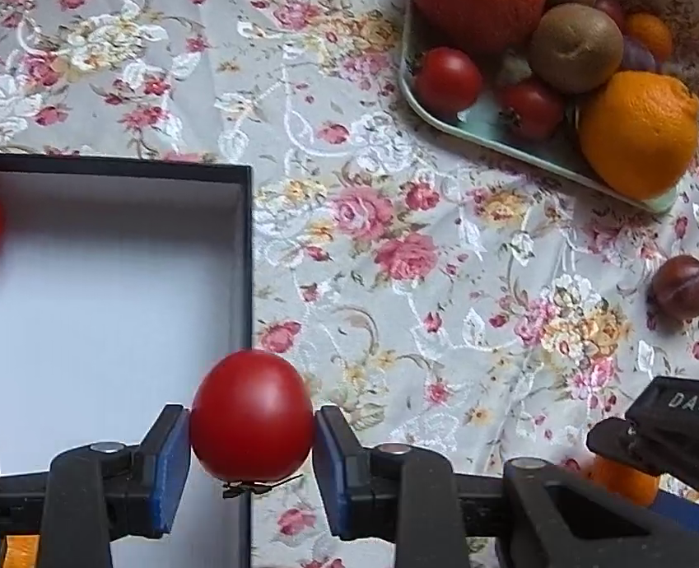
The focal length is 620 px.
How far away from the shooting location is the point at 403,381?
10.36 inches

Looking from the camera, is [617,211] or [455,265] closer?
[455,265]

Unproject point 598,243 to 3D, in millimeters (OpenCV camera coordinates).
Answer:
(137, -22, 318)

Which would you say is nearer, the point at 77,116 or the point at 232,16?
the point at 77,116

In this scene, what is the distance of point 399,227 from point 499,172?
6.9 cm

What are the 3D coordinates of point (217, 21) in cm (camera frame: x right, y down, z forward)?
(-6.5, -13.5, 29.1)

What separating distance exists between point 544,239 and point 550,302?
3.3 centimetres

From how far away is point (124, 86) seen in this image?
266 millimetres

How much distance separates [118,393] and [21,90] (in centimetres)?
15.4

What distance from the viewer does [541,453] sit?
0.271 m

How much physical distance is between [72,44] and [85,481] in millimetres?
254

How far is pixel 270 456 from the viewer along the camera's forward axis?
13.4 centimetres

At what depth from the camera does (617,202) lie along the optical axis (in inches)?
13.15

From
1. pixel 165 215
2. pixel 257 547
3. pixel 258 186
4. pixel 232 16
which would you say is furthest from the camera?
pixel 232 16

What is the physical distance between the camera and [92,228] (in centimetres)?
23.9

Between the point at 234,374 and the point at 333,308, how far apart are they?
0.411 feet

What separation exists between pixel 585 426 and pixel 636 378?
1.76 inches

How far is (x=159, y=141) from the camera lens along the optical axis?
0.262m

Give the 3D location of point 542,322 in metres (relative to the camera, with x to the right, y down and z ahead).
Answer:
(0.094, 0.018, 0.290)

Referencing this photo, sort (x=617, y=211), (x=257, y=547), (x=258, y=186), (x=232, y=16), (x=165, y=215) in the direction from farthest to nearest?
(x=617, y=211), (x=232, y=16), (x=258, y=186), (x=165, y=215), (x=257, y=547)

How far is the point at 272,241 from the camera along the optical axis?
265 millimetres

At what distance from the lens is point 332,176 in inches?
11.11

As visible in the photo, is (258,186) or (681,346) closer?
(258,186)
